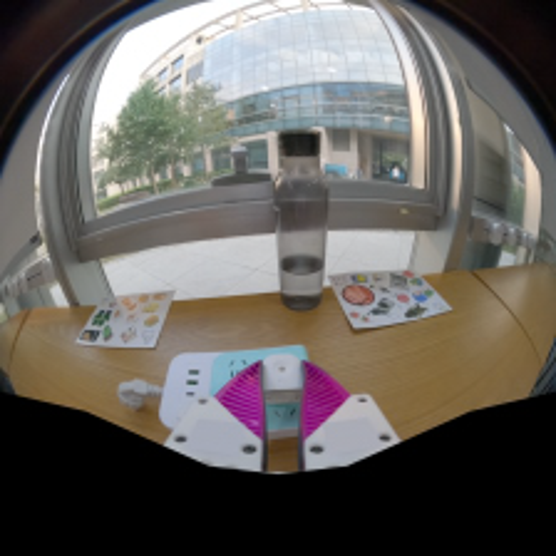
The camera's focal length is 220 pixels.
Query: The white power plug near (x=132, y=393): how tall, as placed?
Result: The white power plug near (x=132, y=393) stands 0.041 m high.
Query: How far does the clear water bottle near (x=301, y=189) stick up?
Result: As it sits, the clear water bottle near (x=301, y=189) is 0.244 m tall.
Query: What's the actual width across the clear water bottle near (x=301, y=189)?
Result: The clear water bottle near (x=301, y=189) is approximately 0.061 m in width.
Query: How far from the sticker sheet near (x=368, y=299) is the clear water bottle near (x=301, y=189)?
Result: The direct distance between the clear water bottle near (x=301, y=189) and the sticker sheet near (x=368, y=299) works out to 0.212 m.
